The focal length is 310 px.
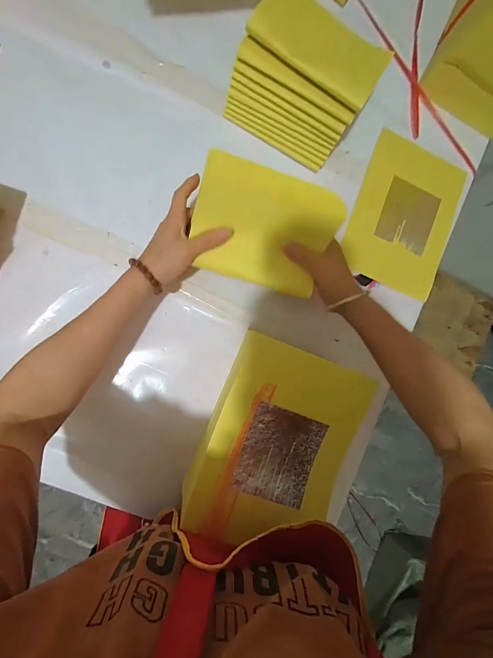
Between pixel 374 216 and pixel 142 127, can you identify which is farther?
pixel 374 216

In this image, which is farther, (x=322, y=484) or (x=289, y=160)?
(x=289, y=160)

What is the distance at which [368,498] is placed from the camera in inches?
57.90

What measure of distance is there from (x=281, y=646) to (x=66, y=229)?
48.2cm

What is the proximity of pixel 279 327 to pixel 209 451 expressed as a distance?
0.21 meters

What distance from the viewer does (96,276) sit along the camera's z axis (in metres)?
0.42

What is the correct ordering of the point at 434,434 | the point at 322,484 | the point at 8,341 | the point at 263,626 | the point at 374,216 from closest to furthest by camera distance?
the point at 263,626 → the point at 434,434 → the point at 322,484 → the point at 8,341 → the point at 374,216

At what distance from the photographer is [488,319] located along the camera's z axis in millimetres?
1444

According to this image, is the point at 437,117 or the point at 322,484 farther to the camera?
the point at 437,117

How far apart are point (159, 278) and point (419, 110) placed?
507 mm

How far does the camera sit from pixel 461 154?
21.11 inches

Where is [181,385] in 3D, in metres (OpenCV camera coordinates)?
(-0.096, 0.084, 0.448)

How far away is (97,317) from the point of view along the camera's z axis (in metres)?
0.32

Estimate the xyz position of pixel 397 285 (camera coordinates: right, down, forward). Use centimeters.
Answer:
(23.4, -6.7, 50.4)

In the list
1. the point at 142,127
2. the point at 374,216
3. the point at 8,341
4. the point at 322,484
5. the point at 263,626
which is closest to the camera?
the point at 263,626

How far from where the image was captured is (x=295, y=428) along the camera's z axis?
14.39 inches

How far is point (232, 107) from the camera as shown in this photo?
0.44 m

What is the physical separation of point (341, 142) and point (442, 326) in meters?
1.24

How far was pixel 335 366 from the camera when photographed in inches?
14.88

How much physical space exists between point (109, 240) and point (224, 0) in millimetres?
391

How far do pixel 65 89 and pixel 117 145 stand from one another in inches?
3.60

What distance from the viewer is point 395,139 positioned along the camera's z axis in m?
0.51

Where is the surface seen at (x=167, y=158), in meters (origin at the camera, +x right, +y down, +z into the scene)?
(-0.116, -0.248, 0.464)
